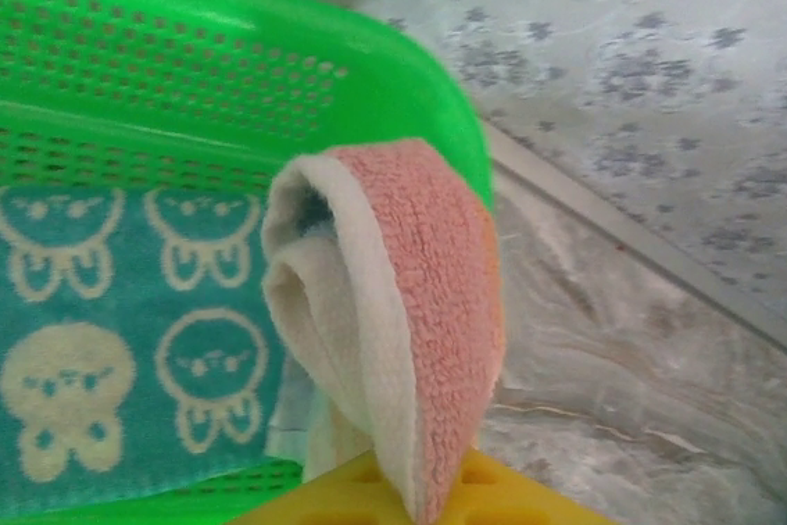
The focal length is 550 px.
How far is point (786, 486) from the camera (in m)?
0.459
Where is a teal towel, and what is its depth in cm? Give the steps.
Pixel: (114, 347)
Opposite edges: (122, 190), (122, 496)
Apparent span = 496 - 190 = 306 px
Real span ≈ 13.9 cm
Distance = focal length × real span / apparent span = 550 × 13.9 / 306 = 25.0 cm
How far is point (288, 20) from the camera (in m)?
0.209
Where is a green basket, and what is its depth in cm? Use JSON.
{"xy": [170, 56], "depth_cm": 22.1}
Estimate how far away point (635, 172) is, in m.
0.367
